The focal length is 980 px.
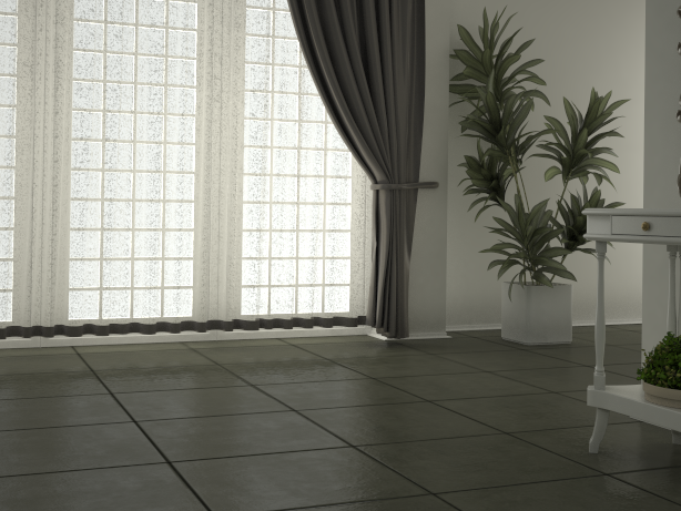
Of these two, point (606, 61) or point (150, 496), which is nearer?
point (150, 496)

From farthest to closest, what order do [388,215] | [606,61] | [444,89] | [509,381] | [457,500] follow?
[606,61] > [444,89] > [388,215] > [509,381] > [457,500]

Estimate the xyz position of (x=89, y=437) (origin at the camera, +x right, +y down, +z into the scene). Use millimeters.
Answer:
(-853, 616, 3400)

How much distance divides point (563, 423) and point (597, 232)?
0.87 metres

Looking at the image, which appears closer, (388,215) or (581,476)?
(581,476)

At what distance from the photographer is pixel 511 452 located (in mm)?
3229

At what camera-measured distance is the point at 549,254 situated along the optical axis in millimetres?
5736

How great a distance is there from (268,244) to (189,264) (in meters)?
0.47

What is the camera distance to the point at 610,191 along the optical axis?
694cm

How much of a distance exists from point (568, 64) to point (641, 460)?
4.18 metres

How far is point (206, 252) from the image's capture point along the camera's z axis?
5.48 m

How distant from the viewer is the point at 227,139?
5569 millimetres

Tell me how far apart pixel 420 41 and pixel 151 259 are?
80.4 inches

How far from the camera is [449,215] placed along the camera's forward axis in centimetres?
647

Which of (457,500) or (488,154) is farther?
(488,154)

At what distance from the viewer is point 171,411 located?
12.6 ft

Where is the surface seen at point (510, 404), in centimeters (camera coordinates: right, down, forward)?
(70, 61, 404)

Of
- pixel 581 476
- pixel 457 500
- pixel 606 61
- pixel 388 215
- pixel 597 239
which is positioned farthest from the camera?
pixel 606 61

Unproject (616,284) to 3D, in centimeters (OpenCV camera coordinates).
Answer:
(198, 21, 699)

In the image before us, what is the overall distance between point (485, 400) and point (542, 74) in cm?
328

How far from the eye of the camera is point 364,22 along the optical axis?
5.61m

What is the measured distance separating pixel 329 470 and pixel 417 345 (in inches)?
111

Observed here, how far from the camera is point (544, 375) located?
188 inches
